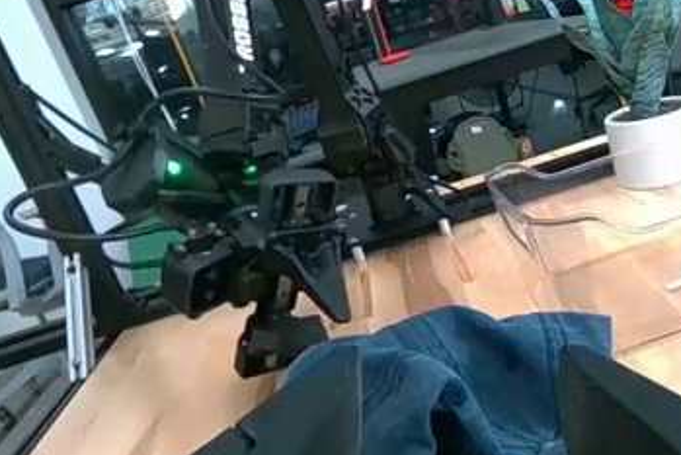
Aim at the dark cloth @ x=422, y=418 image vertical direction - down
the dark cloth @ x=422, y=418 along-axis offset from the fingertips - 14.6 cm
